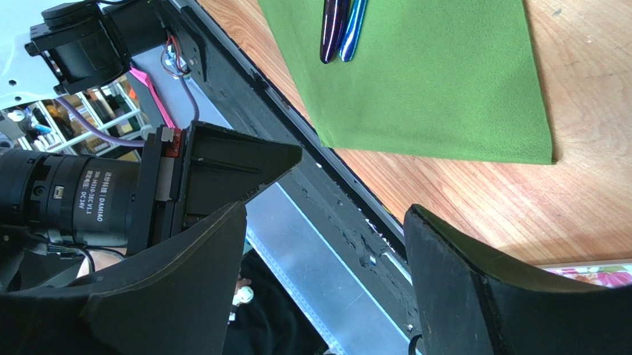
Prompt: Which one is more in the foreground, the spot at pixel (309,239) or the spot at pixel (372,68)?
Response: That would be the spot at pixel (372,68).

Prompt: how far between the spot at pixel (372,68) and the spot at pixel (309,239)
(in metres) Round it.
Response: That's roughly 0.32 m.

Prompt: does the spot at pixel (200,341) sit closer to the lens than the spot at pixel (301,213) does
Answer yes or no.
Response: Yes

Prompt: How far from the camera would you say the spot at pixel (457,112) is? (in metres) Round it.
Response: The depth is 0.19 m.

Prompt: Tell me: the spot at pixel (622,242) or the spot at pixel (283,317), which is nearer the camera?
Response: The spot at pixel (622,242).

